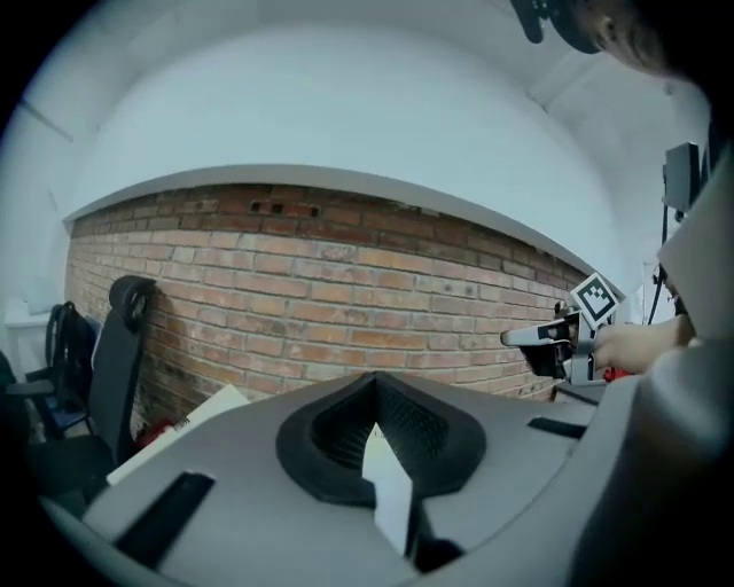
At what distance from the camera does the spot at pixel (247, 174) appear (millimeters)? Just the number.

371

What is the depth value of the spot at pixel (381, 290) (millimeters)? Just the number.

508

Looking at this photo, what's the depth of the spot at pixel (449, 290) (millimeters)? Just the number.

539

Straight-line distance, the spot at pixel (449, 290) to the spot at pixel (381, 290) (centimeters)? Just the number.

22.8

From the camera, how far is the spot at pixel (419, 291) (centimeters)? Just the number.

52.5

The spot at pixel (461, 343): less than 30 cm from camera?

no

